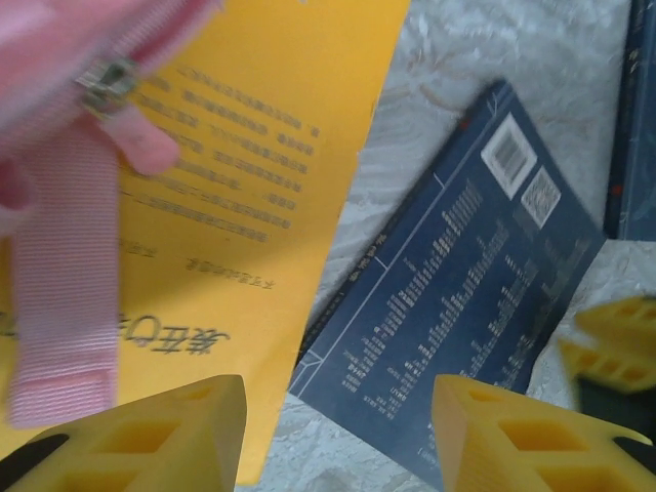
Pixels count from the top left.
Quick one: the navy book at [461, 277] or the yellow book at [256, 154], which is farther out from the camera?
It's the navy book.
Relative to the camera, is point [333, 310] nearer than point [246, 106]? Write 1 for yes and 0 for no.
0
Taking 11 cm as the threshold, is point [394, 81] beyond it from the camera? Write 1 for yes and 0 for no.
1
